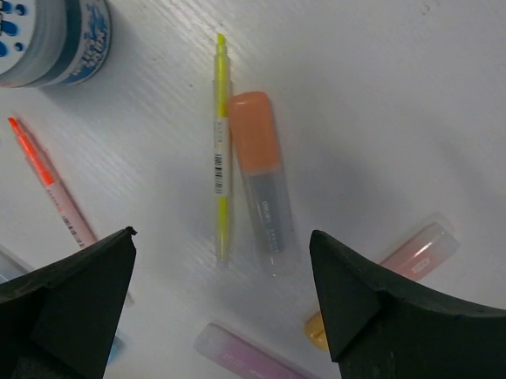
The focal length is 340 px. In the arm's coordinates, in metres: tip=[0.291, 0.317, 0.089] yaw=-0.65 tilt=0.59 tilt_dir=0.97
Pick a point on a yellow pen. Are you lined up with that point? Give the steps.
Yellow pen: pixel (222, 162)
Going straight down, the gripper lands at: (229, 193)
Gap right in the picture ≈ -0.004 m
Gap up in the picture ≈ 0.020 m
Picture right, in the arm's axes = (cos(yaw), sin(yaw)) = (cos(-0.65), sin(-0.65)) = (0.796, -0.605)
Picture up, in the arm's axes = (-sin(yaw), cos(yaw)) = (0.605, 0.796)
Move = gap right × picture right + gap up × picture up = -0.004 × (0.796, -0.605) + 0.020 × (0.605, 0.796) = (0.009, 0.018) m
Target = tip + move = (0.291, 0.317) + (0.009, 0.018) = (0.300, 0.335) m
Distance to move = √(0.009² + 0.018²) = 0.02012 m
Lined up (within 0.02 m)? 0.02012 ≥ 0.02, so no
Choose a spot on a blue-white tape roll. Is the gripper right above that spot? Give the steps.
Blue-white tape roll: pixel (52, 31)
Going straight down, the gripper lands at: (229, 193)
Gap right in the picture ≈ -0.067 m
Gap up in the picture ≈ 0.085 m
Picture right, in the arm's axes = (cos(yaw), sin(yaw)) = (cos(-0.65), sin(-0.65)) = (0.796, -0.605)
Picture up, in the arm's axes = (-sin(yaw), cos(yaw)) = (0.605, 0.796)
Move = gap right × picture right + gap up × picture up = -0.067 × (0.796, -0.605) + 0.085 × (0.605, 0.796) = (-0.002, 0.108) m
Target = tip + move = (0.291, 0.317) + (-0.002, 0.108) = (0.289, 0.425) m
Distance to move = √((-0.002)² + 0.108²) = 0.108 m
Lined up (within 0.02 m)? 0.108 ≥ 0.02, so no
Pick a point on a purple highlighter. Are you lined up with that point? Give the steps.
Purple highlighter: pixel (270, 371)
Going straight down, the gripper lands at: (229, 193)
Gap right in the picture ≈ 0.031 m
Gap up in the picture ≈ -0.137 m
Picture right, in the arm's axes = (cos(yaw), sin(yaw)) = (cos(-0.65), sin(-0.65)) = (0.796, -0.605)
Picture up, in the arm's axes = (-sin(yaw), cos(yaw)) = (0.605, 0.796)
Move = gap right × picture right + gap up × picture up = 0.031 × (0.796, -0.605) + (-0.137) × (0.605, 0.796) = (-0.058, -0.128) m
Target = tip + move = (0.291, 0.317) + (-0.058, -0.128) = (0.233, 0.189) m
Distance to move = √((-0.058)² + (-0.128)²) = 0.141 m
Lined up (within 0.02 m)? 0.141 ≥ 0.02, so no
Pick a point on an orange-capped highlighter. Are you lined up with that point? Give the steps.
Orange-capped highlighter: pixel (260, 179)
Going straight down, the gripper lands at: (229, 193)
Gap right in the picture ≈ 0.020 m
Gap up in the picture ≈ 0.012 m
Picture right, in the arm's axes = (cos(yaw), sin(yaw)) = (cos(-0.65), sin(-0.65)) = (0.796, -0.605)
Picture up, in the arm's axes = (-sin(yaw), cos(yaw)) = (0.605, 0.796)
Move = gap right × picture right + gap up × picture up = 0.020 × (0.796, -0.605) + 0.012 × (0.605, 0.796) = (0.023, -0.003) m
Target = tip + move = (0.291, 0.317) + (0.023, -0.003) = (0.314, 0.314) m
Distance to move = √(0.023² + (-0.003)²) = 0.023 m
Lined up (within 0.02 m)? 0.023 ≥ 0.02, so no
